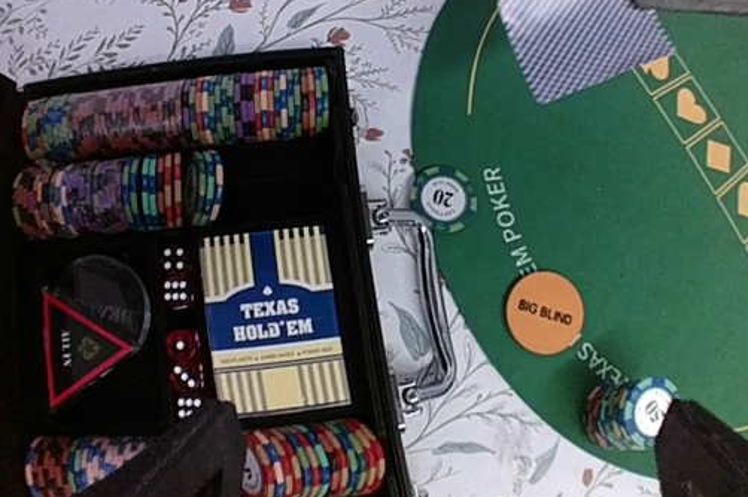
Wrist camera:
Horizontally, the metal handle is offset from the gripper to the left.
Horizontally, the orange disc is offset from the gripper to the right.
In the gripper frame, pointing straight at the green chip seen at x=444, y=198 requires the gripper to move down.
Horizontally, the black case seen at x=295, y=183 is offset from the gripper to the left.
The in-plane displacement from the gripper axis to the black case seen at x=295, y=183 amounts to 8.4 centimeters to the left and 3.0 centimeters down.
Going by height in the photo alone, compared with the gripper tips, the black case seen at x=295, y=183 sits higher.
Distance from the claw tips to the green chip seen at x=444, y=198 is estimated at 20.5 centimeters.
